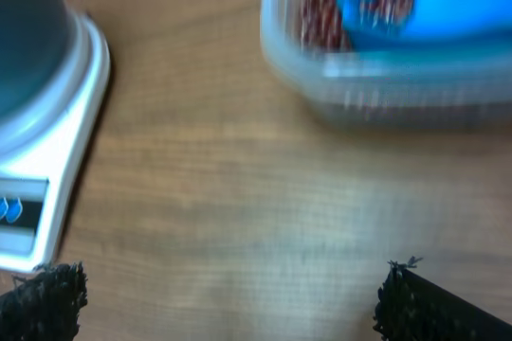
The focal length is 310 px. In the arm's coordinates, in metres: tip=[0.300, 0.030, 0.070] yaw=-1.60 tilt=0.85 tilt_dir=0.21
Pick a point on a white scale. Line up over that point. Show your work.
White scale: at (8, 165)
Spot straight below the gripper: (273, 287)
Error right in the image ≈ -0.193 m
Error up in the image ≈ 0.083 m
Image right, in the arm's axes = (cos(yaw), sin(yaw)) = (cos(-1.60), sin(-1.60)) = (-0.029, -1.000)
Image up, in the arm's axes = (-sin(yaw), cos(yaw)) = (1.000, -0.029)
Move = error right × image right + error up × image up = -0.193 × (-0.029, -1.000) + 0.083 × (1.000, -0.029) = (0.089, 0.191) m
Goal = tip + move = (0.300, 0.030) + (0.089, 0.191) = (0.389, 0.221) m
Distance to move = √(0.089² + 0.191²) = 0.211 m
Lined up already (within 0.02 m)? 0.211 ≥ 0.02, so no
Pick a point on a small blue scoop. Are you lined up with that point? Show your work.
Small blue scoop: at (509, 15)
Spot straight below the gripper: (273, 287)
Error right in the image ≈ 0.098 m
Error up in the image ≈ 0.088 m
Image right, in the arm's axes = (cos(yaw), sin(yaw)) = (cos(-1.60), sin(-1.60)) = (-0.029, -1.000)
Image up, in the arm's axes = (-sin(yaw), cos(yaw)) = (1.000, -0.029)
Move = error right × image right + error up × image up = 0.098 × (-0.029, -1.000) + 0.088 × (1.000, -0.029) = (0.085, -0.101) m
Goal = tip + move = (0.300, 0.030) + (0.085, -0.101) = (0.385, -0.071) m
Distance to move = √(0.085² + (-0.101)²) = 0.132 m
Lined up (within 0.02 m)? 0.132 ≥ 0.02, so no
